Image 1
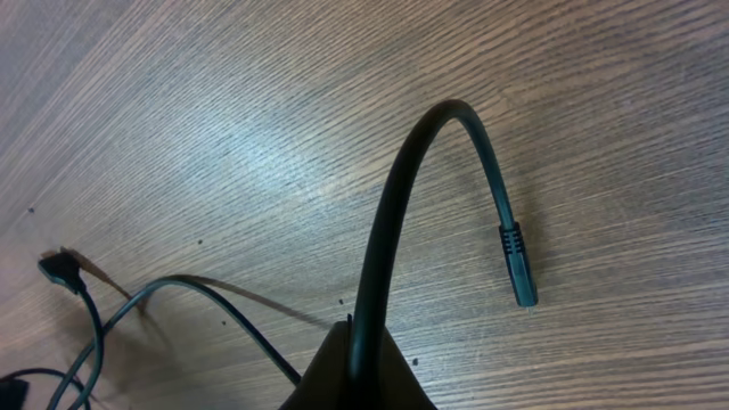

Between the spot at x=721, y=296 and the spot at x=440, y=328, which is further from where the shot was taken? the spot at x=440, y=328
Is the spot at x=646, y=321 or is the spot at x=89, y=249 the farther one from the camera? the spot at x=89, y=249
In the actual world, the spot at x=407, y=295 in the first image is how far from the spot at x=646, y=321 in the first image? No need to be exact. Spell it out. one hundred nine millimetres
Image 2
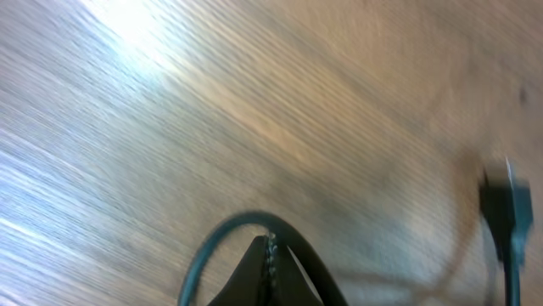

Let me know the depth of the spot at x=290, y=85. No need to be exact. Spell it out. one hundred thirty-three millimetres
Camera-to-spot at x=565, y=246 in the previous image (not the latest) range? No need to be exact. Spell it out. one hundred sixty-five millimetres
